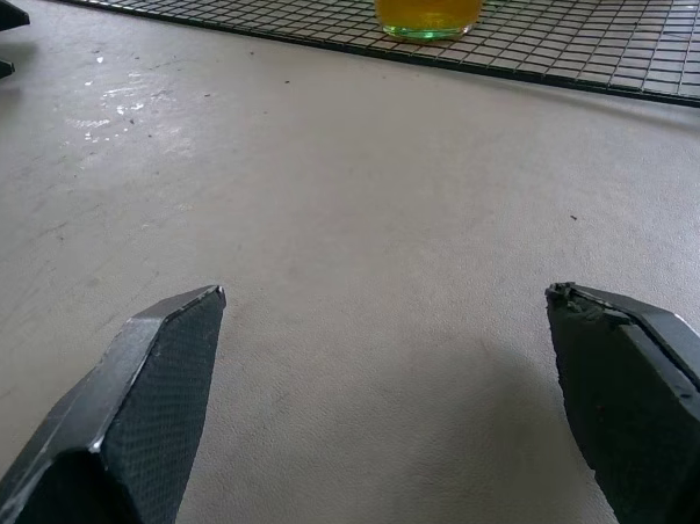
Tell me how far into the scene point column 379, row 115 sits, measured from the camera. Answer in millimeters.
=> 187
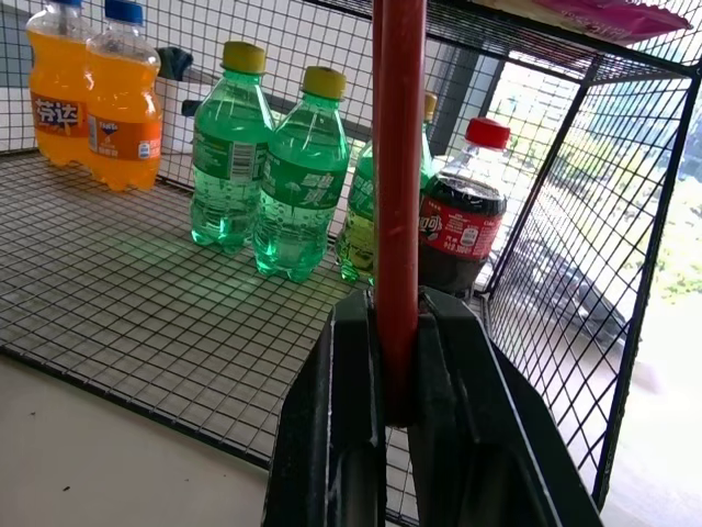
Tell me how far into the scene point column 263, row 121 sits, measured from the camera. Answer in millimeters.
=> 324
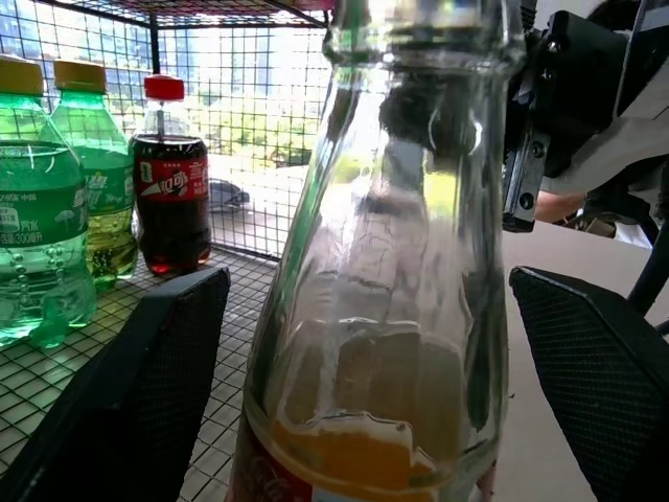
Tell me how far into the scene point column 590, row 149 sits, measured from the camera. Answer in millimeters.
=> 157
